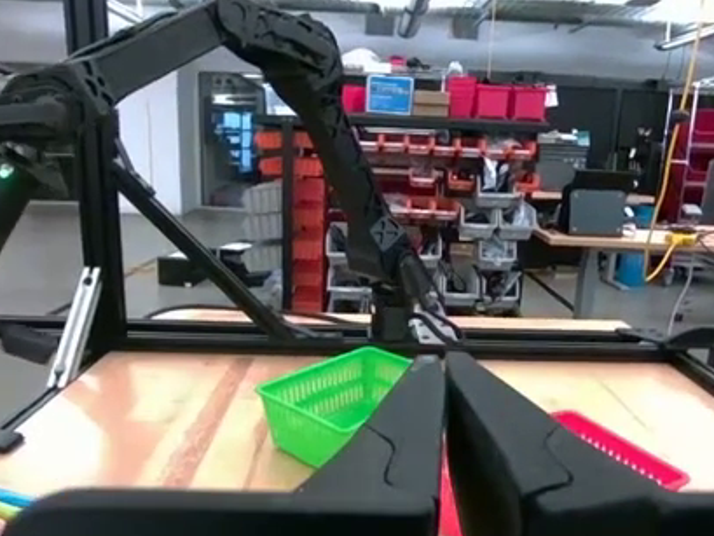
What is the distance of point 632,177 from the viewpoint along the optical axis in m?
2.12

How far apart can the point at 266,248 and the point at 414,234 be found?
0.80 metres

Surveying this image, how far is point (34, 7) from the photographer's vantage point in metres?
4.44

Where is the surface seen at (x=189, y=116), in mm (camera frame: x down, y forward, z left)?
(-1200, 4550, 1318)

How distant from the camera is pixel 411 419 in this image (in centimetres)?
7.5

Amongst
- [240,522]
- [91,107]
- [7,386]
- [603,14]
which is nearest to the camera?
[240,522]

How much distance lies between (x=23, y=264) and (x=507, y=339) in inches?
147.35

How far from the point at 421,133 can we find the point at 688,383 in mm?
1606

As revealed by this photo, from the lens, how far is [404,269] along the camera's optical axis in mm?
704

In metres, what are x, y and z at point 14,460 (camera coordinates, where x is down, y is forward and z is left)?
(0.157, 0.469, 0.279)

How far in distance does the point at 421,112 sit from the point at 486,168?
316mm

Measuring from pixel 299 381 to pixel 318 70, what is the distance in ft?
1.03

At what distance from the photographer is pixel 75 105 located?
43.4 cm

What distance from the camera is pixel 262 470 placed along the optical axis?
46.4 centimetres

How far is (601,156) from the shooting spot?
3840 mm

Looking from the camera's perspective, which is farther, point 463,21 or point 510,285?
point 463,21

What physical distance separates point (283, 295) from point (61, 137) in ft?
7.27

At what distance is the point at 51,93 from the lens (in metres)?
0.43

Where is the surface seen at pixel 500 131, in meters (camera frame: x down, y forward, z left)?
(-0.504, 2.085, -0.533)

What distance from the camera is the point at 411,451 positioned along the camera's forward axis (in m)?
0.07

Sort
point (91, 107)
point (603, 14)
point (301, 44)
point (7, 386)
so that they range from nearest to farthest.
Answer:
point (91, 107), point (301, 44), point (7, 386), point (603, 14)

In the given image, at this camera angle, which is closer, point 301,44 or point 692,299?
point 301,44

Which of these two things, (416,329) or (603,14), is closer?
(416,329)
